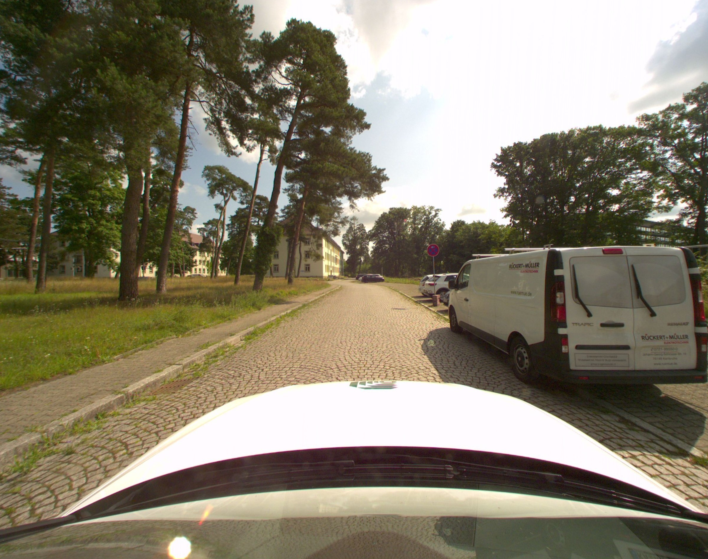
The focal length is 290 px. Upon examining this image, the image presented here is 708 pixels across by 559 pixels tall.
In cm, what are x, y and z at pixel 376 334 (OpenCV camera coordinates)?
(61, 137, 734)

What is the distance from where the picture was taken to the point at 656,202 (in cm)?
4198

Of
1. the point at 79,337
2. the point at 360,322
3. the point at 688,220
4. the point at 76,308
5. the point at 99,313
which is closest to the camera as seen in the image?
the point at 79,337

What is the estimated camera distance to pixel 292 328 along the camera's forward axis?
8.52 m

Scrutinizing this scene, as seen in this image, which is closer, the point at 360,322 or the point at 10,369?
the point at 10,369

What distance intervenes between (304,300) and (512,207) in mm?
58723

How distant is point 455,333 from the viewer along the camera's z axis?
7417 millimetres

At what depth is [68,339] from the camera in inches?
248

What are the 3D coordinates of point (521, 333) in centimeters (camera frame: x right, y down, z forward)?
(244, 77, 405)

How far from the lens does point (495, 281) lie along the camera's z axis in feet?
16.3

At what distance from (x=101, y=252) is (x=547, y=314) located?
175ft

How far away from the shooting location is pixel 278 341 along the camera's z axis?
6818 millimetres

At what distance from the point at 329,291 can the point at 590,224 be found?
5296cm

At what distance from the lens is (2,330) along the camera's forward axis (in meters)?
7.51

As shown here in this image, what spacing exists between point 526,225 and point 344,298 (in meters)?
49.6

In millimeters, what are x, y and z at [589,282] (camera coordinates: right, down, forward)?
(2909, 33, 3382)

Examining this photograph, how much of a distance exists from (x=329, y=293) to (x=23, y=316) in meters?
16.1

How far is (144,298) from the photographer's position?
1499cm

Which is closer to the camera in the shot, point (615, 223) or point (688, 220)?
point (688, 220)

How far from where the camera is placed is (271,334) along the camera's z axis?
312 inches

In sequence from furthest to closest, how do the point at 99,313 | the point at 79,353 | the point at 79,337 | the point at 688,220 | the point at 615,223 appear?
the point at 615,223, the point at 688,220, the point at 99,313, the point at 79,337, the point at 79,353

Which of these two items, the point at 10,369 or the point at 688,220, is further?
the point at 688,220

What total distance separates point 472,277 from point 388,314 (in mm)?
5176
